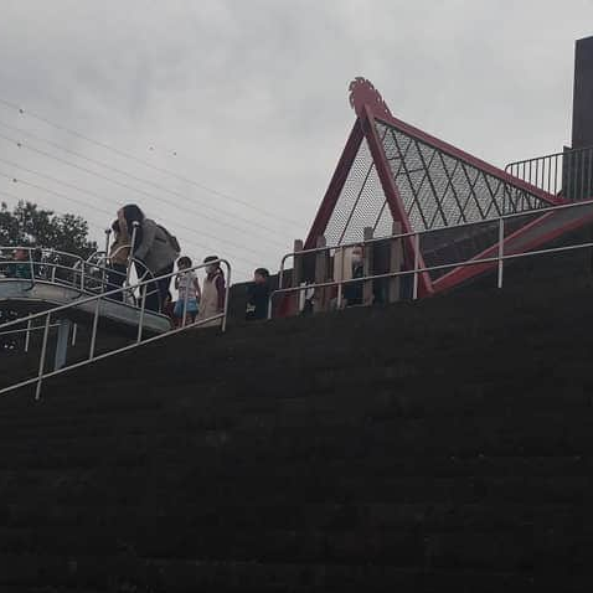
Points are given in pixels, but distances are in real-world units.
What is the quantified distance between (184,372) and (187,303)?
417cm

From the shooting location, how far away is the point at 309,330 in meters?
11.8

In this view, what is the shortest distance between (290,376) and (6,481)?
2594mm

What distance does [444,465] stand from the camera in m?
6.98

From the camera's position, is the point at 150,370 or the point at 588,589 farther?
the point at 150,370

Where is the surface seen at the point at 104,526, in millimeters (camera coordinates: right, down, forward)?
(-1111, 1334, 7165)

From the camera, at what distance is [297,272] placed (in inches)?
614

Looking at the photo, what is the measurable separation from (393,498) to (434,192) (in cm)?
1078

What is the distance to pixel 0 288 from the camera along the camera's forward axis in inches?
735

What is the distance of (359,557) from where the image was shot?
5893 millimetres

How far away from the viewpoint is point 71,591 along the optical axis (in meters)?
6.05

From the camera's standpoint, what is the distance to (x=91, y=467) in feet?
29.1

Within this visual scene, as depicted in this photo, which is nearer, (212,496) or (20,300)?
(212,496)

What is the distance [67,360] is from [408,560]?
898 centimetres

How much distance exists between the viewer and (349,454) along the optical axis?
773 centimetres

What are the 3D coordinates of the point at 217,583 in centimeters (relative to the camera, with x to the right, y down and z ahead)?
(-37, 133, 580)

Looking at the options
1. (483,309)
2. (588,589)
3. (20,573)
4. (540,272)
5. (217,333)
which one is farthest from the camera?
(540,272)

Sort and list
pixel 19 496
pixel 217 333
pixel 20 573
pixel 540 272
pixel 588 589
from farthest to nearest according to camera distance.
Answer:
1. pixel 540 272
2. pixel 217 333
3. pixel 19 496
4. pixel 20 573
5. pixel 588 589

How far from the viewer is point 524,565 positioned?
535 cm

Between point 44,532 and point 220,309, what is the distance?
832 centimetres

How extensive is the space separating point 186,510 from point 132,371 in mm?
5148

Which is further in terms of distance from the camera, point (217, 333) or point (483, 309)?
point (217, 333)

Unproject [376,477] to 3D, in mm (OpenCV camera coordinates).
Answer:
(442, 1013, 7080)
